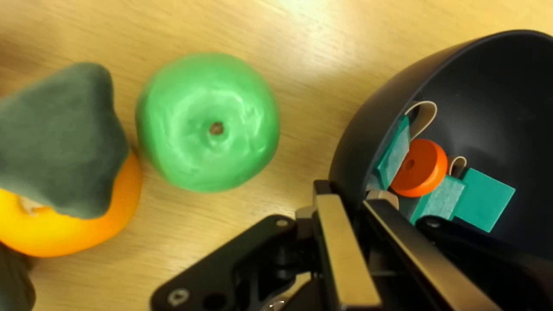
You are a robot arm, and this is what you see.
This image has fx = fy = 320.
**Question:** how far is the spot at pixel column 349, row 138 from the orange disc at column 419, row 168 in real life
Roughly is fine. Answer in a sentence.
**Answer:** The distance separating the orange disc at column 419, row 168 and the spot at pixel column 349, row 138 is roughly 83 mm.

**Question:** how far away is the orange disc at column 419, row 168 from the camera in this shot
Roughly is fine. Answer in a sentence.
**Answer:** Seen from the camera, the orange disc at column 419, row 168 lies at a depth of 202 mm.

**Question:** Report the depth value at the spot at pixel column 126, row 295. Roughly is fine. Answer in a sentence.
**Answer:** As far as I can tell, the spot at pixel column 126, row 295 is 226 mm from the camera.

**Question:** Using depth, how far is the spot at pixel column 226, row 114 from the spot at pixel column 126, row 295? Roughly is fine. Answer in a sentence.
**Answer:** In the real scene, the spot at pixel column 226, row 114 and the spot at pixel column 126, row 295 are separated by 164 mm, point to point.

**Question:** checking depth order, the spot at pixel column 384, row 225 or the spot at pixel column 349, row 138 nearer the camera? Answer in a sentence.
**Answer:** Of the spot at pixel column 384, row 225 and the spot at pixel column 349, row 138, nearest the camera position is the spot at pixel column 384, row 225.

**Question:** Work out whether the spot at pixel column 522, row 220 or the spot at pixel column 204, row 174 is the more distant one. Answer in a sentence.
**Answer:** For the spot at pixel column 522, row 220 versus the spot at pixel column 204, row 174, the deeper object is the spot at pixel column 522, row 220.

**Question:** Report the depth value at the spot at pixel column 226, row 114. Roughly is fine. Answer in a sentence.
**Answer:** The camera depth at the spot at pixel column 226, row 114 is 149 mm.

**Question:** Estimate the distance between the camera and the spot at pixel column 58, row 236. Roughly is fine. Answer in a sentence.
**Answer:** The depth of the spot at pixel column 58, row 236 is 158 mm.

